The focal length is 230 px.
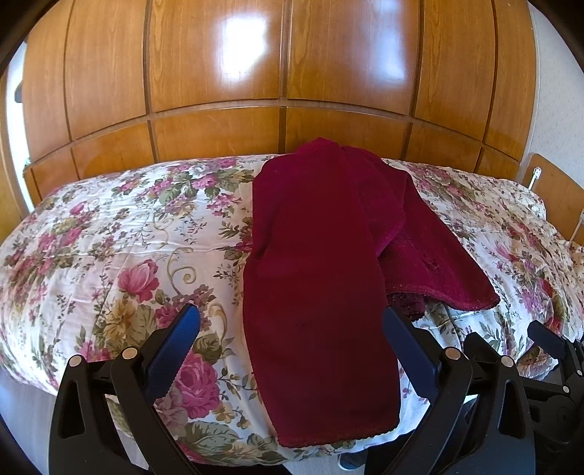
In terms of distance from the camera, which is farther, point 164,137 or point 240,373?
point 164,137

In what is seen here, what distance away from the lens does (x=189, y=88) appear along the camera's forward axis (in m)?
0.452

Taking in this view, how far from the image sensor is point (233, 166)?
1.476ft

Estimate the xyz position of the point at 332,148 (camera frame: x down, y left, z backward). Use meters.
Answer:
(-0.186, -0.081, -0.417)

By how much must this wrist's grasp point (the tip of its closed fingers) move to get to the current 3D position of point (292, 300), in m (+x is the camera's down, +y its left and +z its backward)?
(0.011, 0.000, -0.039)

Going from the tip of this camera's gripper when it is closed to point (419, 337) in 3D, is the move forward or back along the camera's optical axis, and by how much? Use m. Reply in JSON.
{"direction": "back", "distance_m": 0.057}

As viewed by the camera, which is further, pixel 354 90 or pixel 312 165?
pixel 354 90

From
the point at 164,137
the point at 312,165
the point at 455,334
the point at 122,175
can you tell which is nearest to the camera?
the point at 455,334

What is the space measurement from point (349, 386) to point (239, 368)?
0.085 m

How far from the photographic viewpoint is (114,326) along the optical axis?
0.517 ft

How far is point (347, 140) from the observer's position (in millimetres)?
581

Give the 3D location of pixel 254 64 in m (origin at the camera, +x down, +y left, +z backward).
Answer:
(-0.449, 0.095, -0.434)

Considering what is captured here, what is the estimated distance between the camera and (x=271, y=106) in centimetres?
51.2

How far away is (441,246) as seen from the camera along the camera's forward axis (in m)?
0.266

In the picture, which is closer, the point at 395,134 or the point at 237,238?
the point at 237,238

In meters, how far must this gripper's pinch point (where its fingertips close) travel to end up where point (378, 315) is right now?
0.063

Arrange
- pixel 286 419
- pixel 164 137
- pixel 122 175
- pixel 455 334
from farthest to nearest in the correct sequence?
1. pixel 164 137
2. pixel 122 175
3. pixel 455 334
4. pixel 286 419

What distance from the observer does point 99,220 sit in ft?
0.984

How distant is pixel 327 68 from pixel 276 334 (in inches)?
23.65

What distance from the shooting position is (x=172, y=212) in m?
0.325

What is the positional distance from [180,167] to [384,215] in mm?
442

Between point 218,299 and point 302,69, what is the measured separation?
561mm

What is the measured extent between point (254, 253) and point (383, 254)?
0.421ft

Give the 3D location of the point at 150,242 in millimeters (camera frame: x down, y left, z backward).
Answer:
(1, 194, -265)

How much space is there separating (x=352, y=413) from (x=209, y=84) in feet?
2.222

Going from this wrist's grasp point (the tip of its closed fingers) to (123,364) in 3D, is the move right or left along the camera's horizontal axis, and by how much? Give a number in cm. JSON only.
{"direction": "left", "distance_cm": 6.0}

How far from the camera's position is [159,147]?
54.3 cm
